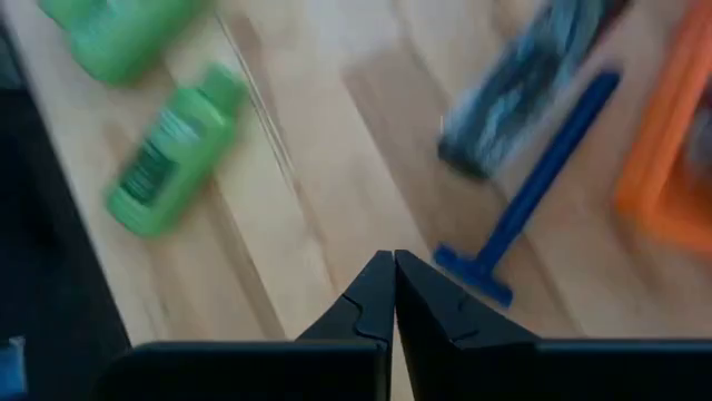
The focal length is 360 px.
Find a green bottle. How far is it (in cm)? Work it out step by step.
Position in the image: (191, 134)
Opposite edges: (125, 225), (233, 75)
Span in pixels = √((233 − 125)² + (225 − 75)²) = 185 px
Physical span ≈ 9.4 cm
Depth = focal length × physical span ÷ span in pixels = 360 × 9.4 ÷ 185 = 18.3 cm
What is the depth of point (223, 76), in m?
0.18
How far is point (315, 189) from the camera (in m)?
0.19
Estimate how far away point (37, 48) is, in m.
0.24
